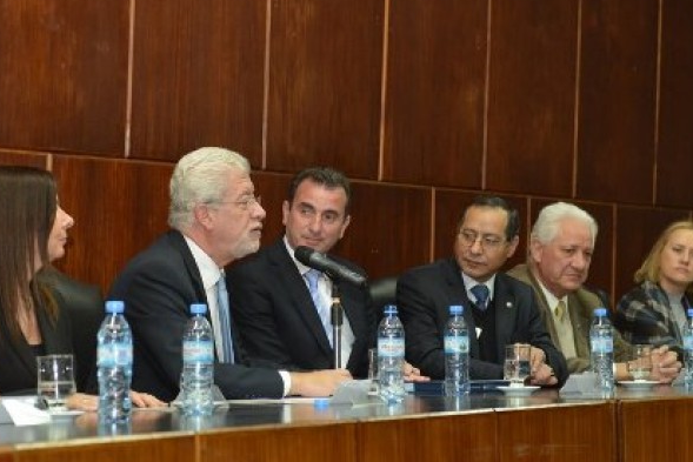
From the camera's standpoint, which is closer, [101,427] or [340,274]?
[101,427]

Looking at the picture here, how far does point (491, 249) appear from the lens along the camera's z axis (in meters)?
5.27

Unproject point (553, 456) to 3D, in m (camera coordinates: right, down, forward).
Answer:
(0.47, 0.51, 3.53)

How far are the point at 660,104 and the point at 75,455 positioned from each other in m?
5.64

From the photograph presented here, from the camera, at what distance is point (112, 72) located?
516 centimetres

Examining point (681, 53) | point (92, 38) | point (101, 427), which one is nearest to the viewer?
point (101, 427)

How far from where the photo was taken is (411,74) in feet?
20.7

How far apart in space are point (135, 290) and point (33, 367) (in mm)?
430

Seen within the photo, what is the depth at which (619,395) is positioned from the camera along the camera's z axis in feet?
13.1

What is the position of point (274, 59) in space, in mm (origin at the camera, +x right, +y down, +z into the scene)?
(-268, -641, 5735)

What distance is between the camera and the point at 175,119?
5.37 m

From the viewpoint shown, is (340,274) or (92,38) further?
(92,38)

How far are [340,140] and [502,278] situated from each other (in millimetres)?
985

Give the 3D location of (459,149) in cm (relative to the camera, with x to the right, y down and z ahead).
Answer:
(48, -34, 655)

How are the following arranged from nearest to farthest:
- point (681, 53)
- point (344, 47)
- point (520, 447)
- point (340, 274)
point (520, 447) < point (340, 274) < point (344, 47) < point (681, 53)

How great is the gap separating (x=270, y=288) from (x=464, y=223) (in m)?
0.88

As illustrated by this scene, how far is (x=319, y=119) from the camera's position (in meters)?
5.92

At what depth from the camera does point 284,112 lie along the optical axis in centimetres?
577

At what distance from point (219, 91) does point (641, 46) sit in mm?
2775

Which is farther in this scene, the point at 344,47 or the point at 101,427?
the point at 344,47

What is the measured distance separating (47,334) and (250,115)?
6.61 ft

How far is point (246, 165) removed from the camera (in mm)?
4489

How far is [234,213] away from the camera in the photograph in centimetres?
431
